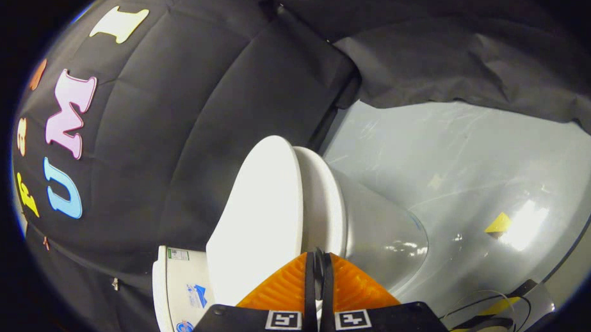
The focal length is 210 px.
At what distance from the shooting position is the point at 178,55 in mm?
449

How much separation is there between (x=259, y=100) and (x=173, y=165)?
1.243 ft

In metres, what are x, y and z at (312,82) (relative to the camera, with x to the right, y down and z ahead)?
(0.052, -0.333, 0.673)

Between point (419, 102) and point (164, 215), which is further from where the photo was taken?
point (164, 215)

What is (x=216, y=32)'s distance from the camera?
1.486 ft

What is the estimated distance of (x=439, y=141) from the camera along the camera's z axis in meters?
0.465

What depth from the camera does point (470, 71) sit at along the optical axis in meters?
0.356

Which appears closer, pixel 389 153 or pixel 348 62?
pixel 389 153

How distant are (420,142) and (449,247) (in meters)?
0.338

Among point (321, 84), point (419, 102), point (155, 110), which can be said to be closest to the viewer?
point (155, 110)

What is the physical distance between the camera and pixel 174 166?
631mm

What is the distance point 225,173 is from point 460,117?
0.777 m

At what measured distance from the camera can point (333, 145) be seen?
0.872 m

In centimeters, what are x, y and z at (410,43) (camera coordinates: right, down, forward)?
(31.1, -41.1, 43.1)

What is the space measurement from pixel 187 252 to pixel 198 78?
54.3cm

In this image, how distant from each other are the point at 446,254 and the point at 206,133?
2.437ft

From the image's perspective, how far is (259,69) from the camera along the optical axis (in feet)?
1.884

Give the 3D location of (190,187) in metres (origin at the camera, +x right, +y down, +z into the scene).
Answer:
(-0.386, 0.084, 0.698)

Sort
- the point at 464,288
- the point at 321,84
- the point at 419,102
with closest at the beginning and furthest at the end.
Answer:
the point at 464,288 < the point at 419,102 < the point at 321,84

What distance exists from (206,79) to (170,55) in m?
0.153

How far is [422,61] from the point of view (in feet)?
1.527

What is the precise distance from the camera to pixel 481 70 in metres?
0.319

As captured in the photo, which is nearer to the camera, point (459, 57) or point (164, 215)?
point (459, 57)
